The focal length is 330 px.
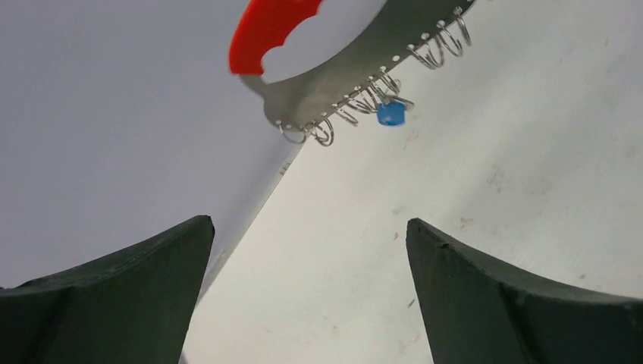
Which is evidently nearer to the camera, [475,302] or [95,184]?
[475,302]

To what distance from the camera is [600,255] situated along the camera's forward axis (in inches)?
12.76

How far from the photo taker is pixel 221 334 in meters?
0.621

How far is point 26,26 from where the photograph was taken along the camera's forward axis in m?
0.381

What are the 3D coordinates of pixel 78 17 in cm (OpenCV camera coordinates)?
(-30.1, -21.0, 40.4)

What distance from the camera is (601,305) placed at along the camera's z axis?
45mm

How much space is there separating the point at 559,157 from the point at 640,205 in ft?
0.278

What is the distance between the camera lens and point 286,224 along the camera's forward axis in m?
0.613

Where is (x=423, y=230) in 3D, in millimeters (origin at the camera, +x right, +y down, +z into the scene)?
(40, 17, 126)

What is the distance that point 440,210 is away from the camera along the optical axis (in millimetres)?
442

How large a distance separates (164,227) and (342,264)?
34.4 centimetres

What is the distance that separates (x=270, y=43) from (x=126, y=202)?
1.599 ft

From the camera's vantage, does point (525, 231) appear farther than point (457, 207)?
No

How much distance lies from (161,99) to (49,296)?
51.1cm

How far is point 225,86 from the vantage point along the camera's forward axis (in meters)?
0.560

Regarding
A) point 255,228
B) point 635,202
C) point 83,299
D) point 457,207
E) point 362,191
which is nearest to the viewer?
point 83,299

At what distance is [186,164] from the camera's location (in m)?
0.582
